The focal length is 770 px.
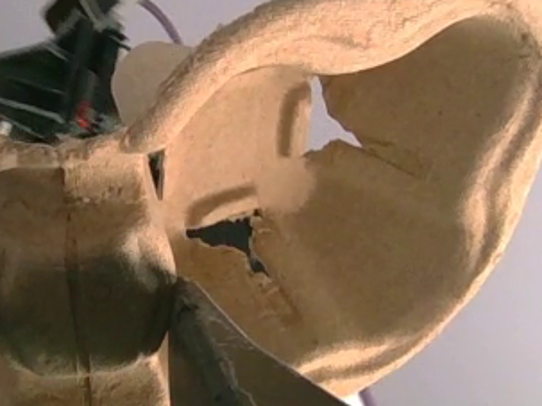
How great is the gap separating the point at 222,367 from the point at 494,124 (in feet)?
0.283

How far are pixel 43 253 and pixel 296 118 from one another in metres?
0.064

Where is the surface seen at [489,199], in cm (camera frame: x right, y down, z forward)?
(4.2, -0.1, 16.7)

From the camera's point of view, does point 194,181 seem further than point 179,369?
Yes

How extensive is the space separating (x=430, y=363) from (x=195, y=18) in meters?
0.468

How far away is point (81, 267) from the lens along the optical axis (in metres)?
0.130

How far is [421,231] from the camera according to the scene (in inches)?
6.81

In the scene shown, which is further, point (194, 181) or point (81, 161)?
point (194, 181)

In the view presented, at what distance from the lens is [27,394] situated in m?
0.146

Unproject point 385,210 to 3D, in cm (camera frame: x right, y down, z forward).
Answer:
(2.3, 0.2, 17.7)

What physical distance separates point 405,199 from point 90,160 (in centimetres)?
7.5

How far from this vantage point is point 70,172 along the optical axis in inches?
4.97

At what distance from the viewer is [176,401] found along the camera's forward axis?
119mm

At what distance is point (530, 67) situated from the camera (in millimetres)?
155

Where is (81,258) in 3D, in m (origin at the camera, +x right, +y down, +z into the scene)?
(-0.033, 0.010, 0.130)

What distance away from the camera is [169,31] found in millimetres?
922

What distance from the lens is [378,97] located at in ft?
0.559

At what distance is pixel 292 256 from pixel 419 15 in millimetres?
64

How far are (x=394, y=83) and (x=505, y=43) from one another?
22mm

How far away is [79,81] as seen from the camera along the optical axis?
1.577ft
